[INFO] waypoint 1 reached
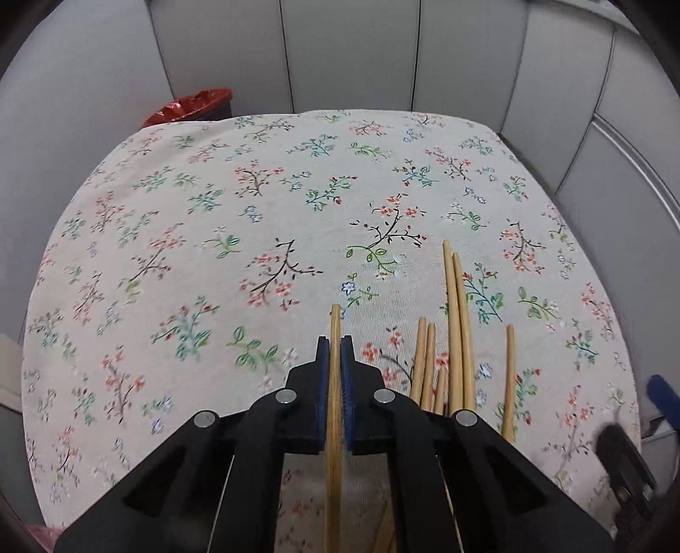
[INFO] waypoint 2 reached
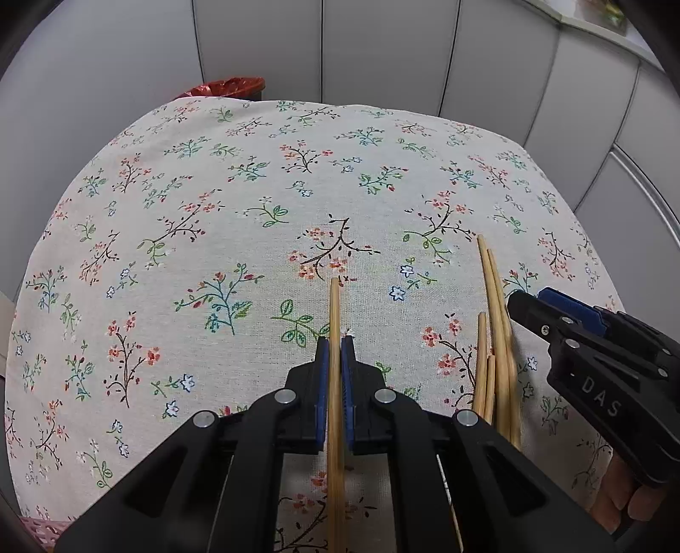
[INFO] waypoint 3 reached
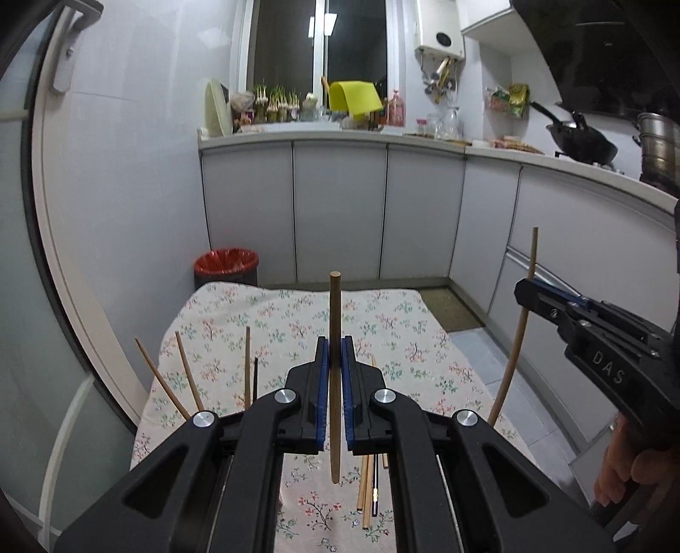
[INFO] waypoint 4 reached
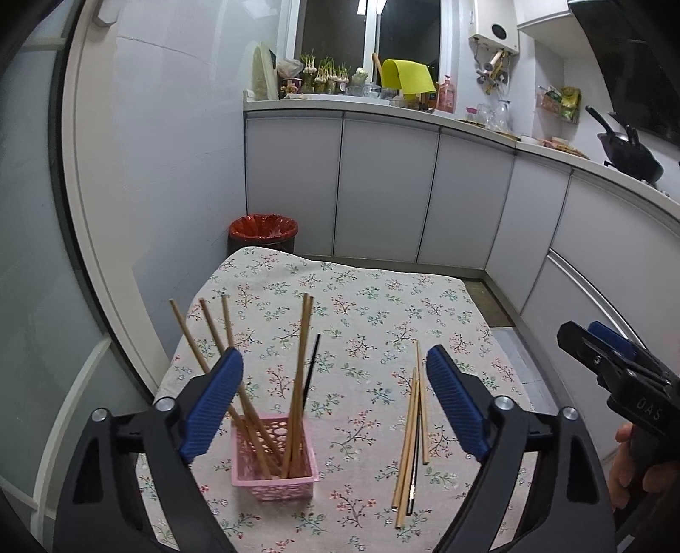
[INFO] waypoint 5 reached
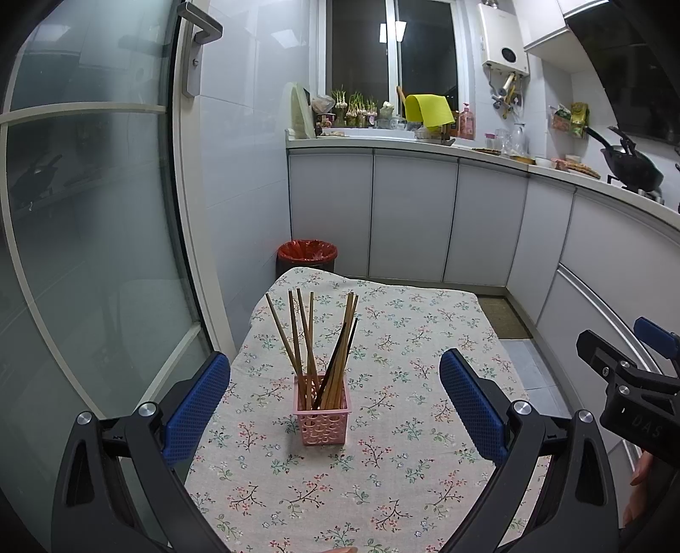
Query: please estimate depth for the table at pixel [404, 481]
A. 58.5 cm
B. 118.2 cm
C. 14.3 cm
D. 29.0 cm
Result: D. 29.0 cm
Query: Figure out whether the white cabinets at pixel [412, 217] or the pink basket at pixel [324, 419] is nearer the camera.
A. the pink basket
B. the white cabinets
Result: A. the pink basket
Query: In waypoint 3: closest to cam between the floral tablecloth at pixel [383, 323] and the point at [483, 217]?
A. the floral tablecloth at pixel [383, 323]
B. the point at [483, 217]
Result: A. the floral tablecloth at pixel [383, 323]
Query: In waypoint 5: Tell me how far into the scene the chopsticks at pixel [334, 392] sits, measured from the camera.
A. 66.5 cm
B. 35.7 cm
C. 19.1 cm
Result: B. 35.7 cm
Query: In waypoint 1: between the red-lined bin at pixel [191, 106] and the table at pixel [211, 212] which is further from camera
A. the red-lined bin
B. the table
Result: A. the red-lined bin
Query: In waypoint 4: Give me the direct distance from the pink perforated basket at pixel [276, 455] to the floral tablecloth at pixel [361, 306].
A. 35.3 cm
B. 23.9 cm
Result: A. 35.3 cm
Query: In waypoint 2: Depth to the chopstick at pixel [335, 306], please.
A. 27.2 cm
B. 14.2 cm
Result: B. 14.2 cm
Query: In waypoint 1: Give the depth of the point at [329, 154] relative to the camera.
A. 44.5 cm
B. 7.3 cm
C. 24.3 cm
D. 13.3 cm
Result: C. 24.3 cm
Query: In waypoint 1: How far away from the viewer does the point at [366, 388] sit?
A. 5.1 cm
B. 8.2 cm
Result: B. 8.2 cm
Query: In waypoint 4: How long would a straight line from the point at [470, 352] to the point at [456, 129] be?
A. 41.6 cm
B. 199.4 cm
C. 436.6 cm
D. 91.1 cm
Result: D. 91.1 cm
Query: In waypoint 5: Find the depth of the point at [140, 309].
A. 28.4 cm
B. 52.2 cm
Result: A. 28.4 cm
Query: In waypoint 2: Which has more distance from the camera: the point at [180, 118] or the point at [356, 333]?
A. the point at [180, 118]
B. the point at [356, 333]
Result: A. the point at [180, 118]
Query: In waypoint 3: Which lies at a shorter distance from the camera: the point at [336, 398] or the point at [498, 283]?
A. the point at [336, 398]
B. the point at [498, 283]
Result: A. the point at [336, 398]
